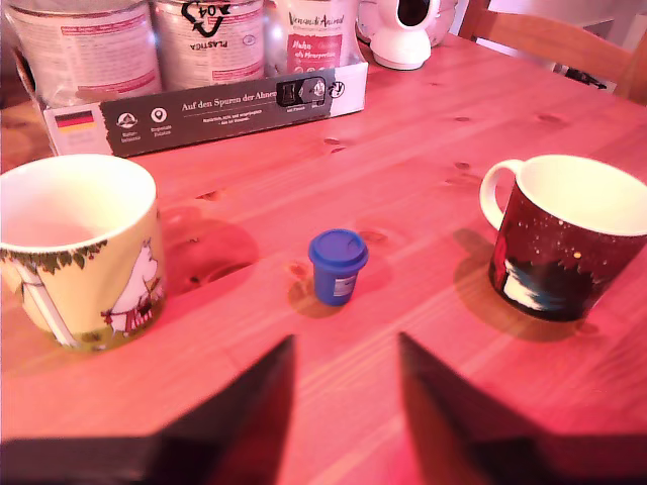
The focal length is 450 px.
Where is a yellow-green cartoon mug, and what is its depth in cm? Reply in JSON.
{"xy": [76, 247], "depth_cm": 20.0}
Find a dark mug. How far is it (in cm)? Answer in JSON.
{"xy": [568, 237], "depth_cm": 24.8}
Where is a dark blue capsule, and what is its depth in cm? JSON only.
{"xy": [338, 264], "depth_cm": 26.2}
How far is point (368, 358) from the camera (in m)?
0.262
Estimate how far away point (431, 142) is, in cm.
46.9
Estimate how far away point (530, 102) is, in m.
0.567
